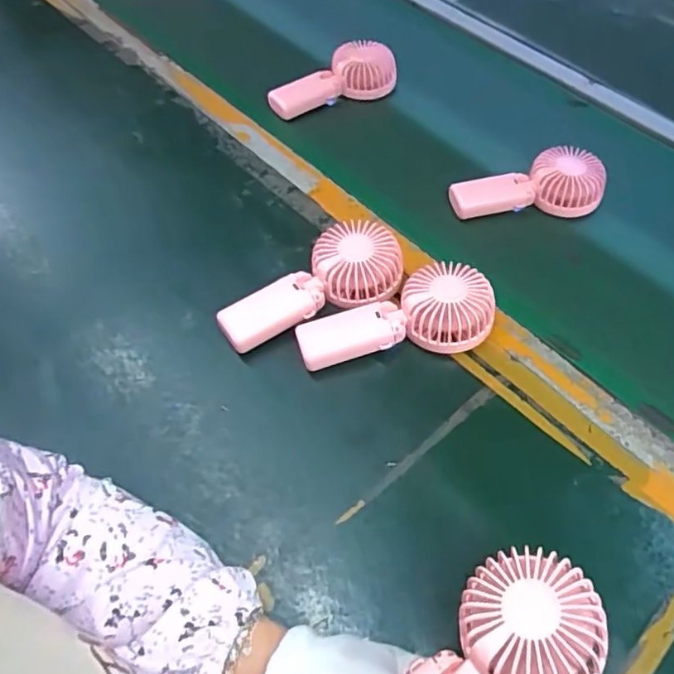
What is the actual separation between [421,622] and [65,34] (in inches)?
35.77

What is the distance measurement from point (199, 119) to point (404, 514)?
548 mm

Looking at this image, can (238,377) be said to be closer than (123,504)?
No

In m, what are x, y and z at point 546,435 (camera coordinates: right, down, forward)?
(0.182, 0.085, 0.480)

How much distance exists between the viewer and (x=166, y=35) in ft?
3.080

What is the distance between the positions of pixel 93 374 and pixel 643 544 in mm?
474

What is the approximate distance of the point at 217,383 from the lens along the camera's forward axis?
519 millimetres

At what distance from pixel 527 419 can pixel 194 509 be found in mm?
282

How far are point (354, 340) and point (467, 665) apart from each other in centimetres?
26.4

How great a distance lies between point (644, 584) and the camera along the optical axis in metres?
0.405

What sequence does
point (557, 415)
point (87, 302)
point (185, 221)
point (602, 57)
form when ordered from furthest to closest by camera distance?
point (602, 57)
point (185, 221)
point (87, 302)
point (557, 415)

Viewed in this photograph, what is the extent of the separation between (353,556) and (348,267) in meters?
0.254

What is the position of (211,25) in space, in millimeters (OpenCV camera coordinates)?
(-196, -503, 947)

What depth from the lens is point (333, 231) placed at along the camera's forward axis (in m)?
0.562

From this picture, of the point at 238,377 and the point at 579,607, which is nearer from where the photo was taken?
the point at 579,607

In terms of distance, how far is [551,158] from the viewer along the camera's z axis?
0.639m

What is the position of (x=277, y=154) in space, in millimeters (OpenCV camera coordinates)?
(-67, -220, 700)

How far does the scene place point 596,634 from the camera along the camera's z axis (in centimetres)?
31.8

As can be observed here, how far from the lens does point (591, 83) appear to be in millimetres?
789

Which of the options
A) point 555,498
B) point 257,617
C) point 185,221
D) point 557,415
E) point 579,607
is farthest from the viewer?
point 185,221

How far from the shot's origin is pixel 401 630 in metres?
0.395

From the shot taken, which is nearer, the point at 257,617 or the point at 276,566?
the point at 257,617

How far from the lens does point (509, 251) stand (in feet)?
2.104
